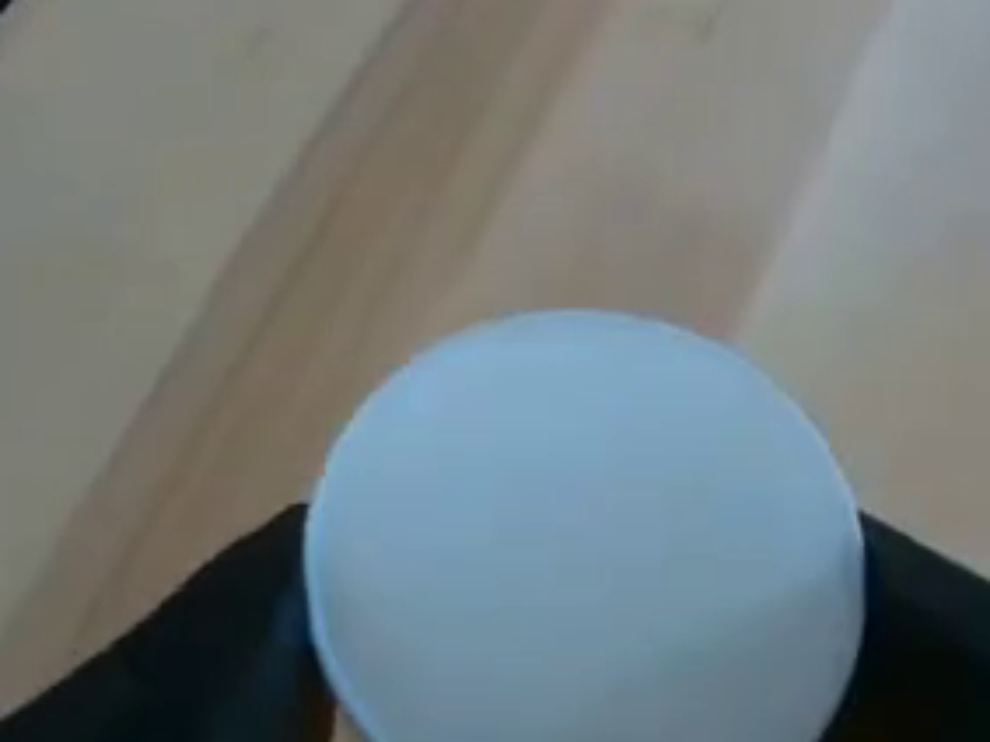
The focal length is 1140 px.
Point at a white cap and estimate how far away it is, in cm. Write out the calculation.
Position in the image: (589, 551)
Edges: (309, 582), (862, 582)
Apparent span = 862 - 309 = 553 px
Real span ≈ 4.3 cm
Distance from the camera = focal length * real span / apparent span = 1140 * 4.3 / 553 = 8.9 cm
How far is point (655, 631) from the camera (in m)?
0.09
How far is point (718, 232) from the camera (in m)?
0.18
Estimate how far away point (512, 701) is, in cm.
8.4
